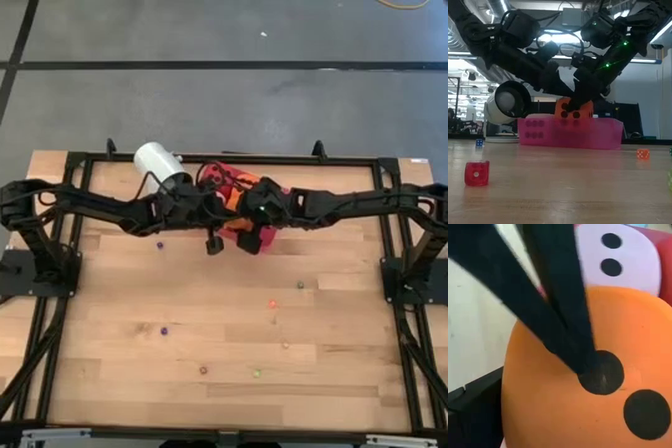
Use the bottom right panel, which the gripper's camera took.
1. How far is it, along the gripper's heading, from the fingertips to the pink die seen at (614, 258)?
0.061 metres along the approach axis.
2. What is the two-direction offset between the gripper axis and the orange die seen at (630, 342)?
Correction is 0.009 metres to the right and 0.026 metres up.
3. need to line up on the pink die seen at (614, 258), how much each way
Move 0.015 metres to the right and 0.056 metres up.
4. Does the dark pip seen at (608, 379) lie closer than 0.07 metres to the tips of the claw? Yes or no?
Yes.
